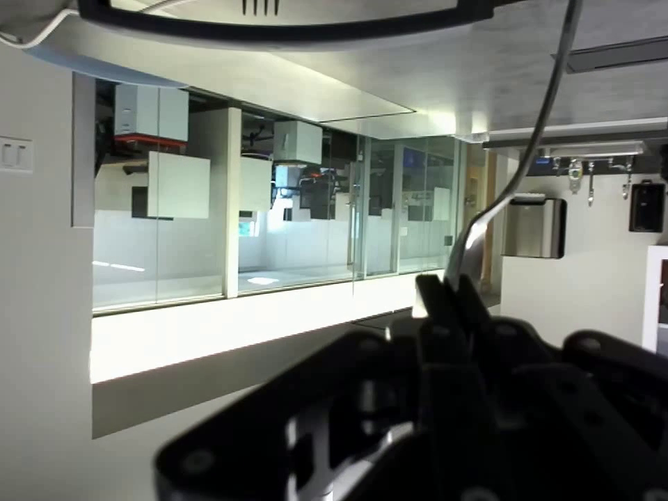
Is pixel [252, 350] less than 20 ft away from where the picture was taken? Yes.
Is pixel [3, 264] less than 8 ft away from where the picture was taken? Yes.
Is pixel [622, 277] less than 21 ft away from where the picture was taken? Yes.
Is pixel [288, 79] less than 3 ft away from where the picture was taken? No.
Is pixel [248, 58] less than 5 ft away from where the picture was taken? Yes.
Is pixel [137, 227] less than 10 ft away from where the picture was taken? No.
Distance from pixel [273, 216] to pixel [622, 277] in feet? 13.0
